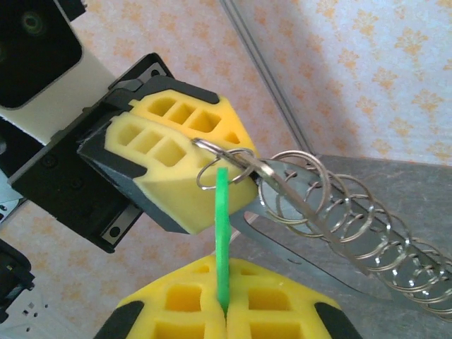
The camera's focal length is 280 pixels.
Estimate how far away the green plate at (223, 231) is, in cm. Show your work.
Physical span ≈ 3.3 cm
Edge pixels: (221, 167), (225, 314)
Span in pixels = √((225 - 221)² + (314 - 167)²) = 147 px
Distance = focal length × physical span / span in pixels = 280 × 3.3 / 147 = 6.3 cm
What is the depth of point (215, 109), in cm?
11.1
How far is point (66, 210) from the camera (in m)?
0.126
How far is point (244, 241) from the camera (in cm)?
76.9
